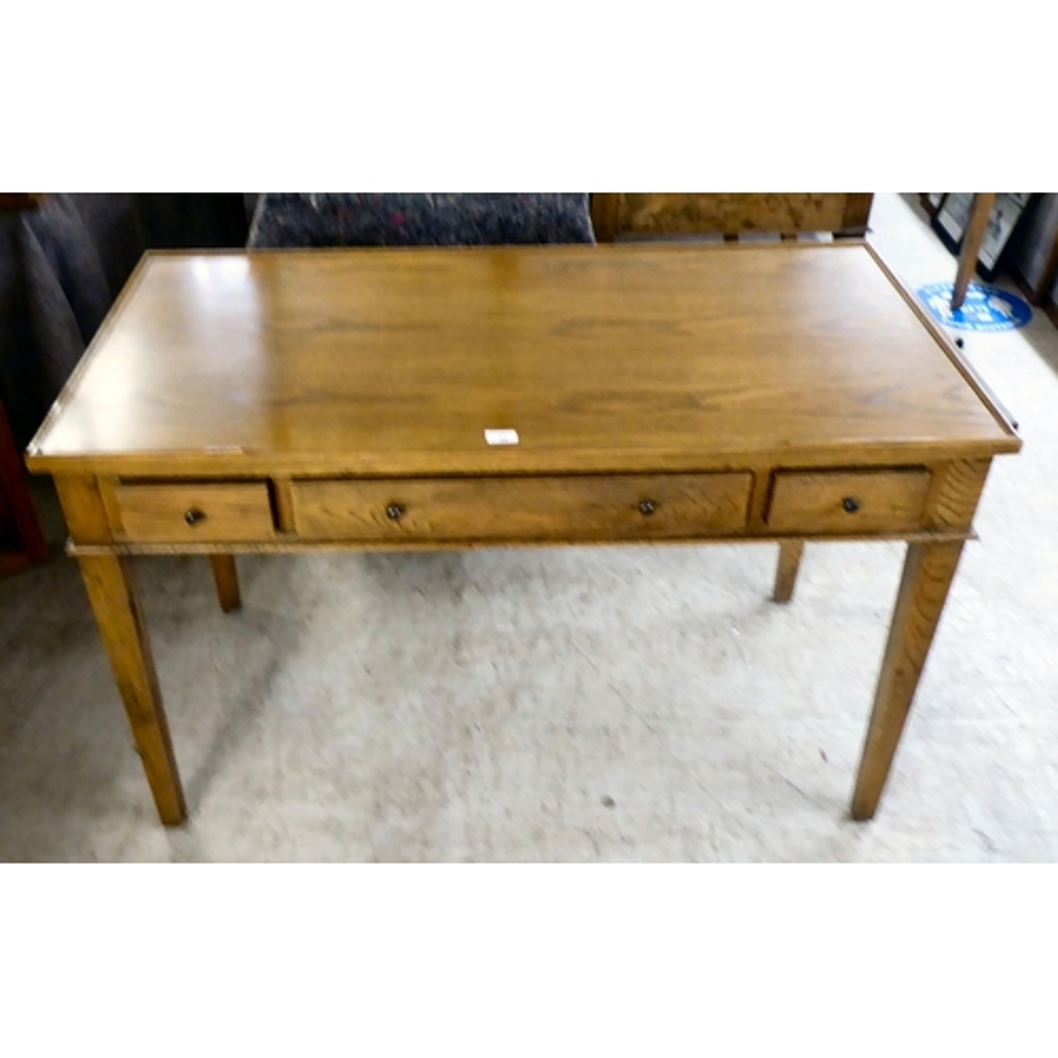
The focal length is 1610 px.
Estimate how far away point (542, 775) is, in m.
2.393
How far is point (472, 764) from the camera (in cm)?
240.6
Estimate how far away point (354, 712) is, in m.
2.489
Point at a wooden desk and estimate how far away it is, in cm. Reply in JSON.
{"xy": [536, 362], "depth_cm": 208.1}
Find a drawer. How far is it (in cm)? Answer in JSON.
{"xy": [525, 508], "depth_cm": 196.7}
